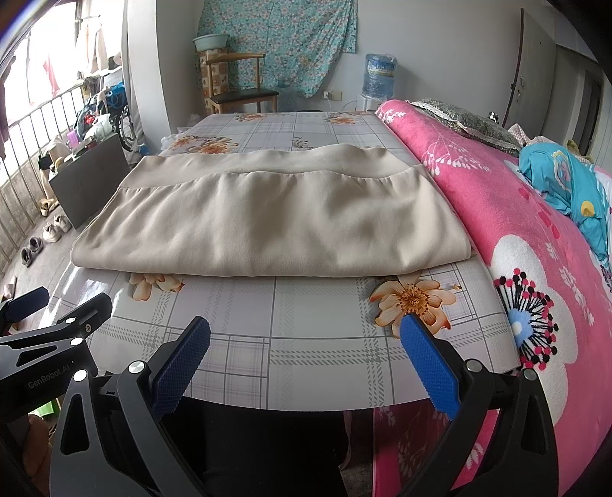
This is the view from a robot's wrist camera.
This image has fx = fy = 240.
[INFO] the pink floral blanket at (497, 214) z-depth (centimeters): 26.6
